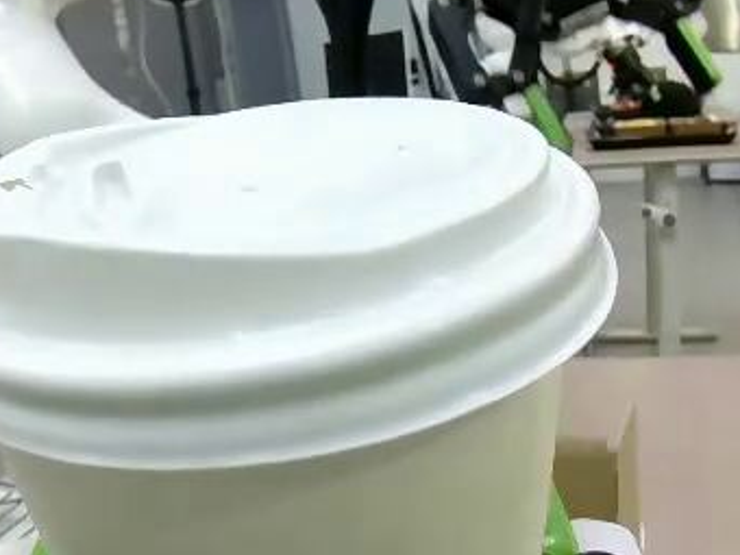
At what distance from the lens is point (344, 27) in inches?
18.07

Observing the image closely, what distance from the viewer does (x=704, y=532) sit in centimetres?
46.9

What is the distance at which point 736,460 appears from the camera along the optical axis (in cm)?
54.3

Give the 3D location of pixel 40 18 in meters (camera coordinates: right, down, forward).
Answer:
(-0.300, -0.242, 0.662)

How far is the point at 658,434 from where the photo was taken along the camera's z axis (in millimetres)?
601

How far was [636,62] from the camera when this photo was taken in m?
1.950

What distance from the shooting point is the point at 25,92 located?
24.60 inches

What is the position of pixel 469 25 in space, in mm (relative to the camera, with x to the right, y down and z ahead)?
(54, -130, 395)

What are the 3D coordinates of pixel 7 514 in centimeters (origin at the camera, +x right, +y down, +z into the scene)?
(-41.6, 28.2, 82.8)

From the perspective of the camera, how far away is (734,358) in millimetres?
712

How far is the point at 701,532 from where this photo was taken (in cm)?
46.9

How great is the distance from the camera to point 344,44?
468mm
